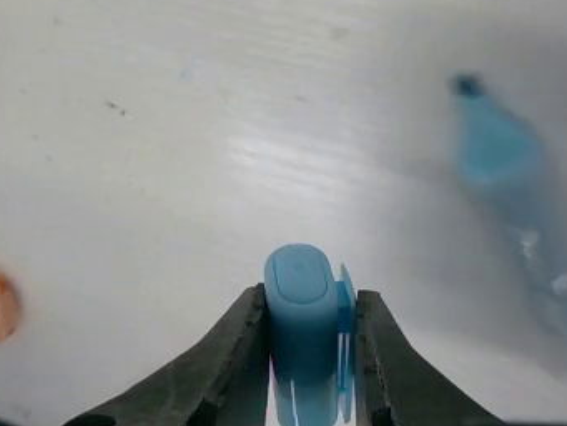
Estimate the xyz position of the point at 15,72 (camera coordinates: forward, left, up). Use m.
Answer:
(0.219, 0.086, 0.045)

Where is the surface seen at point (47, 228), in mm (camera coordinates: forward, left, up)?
(246, 86, -6)

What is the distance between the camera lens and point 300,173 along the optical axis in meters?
0.21

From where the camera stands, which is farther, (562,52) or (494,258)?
(494,258)

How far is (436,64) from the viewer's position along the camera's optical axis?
18.1 cm

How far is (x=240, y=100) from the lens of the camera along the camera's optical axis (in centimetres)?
20.2

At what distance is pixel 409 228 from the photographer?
0.21m

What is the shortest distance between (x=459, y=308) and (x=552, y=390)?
0.05 meters

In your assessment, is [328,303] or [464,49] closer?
[328,303]

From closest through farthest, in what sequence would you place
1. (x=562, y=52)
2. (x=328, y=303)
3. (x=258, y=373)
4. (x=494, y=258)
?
(x=258, y=373), (x=328, y=303), (x=562, y=52), (x=494, y=258)

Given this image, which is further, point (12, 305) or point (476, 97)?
point (12, 305)

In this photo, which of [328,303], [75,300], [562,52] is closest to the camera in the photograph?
[328,303]

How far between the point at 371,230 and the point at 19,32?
0.418 feet

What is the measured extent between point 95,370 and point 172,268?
67 millimetres

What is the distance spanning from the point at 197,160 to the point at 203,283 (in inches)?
1.89

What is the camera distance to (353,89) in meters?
0.19

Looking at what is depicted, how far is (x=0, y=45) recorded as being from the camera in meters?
0.22

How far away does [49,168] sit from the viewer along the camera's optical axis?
23.3 cm

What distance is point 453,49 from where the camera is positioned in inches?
6.99

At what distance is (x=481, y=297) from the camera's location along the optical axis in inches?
8.28

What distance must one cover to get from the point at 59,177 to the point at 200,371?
155mm

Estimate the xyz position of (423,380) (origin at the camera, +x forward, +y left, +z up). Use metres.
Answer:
(0.092, -0.020, -0.024)

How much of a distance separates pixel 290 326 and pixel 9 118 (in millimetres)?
154
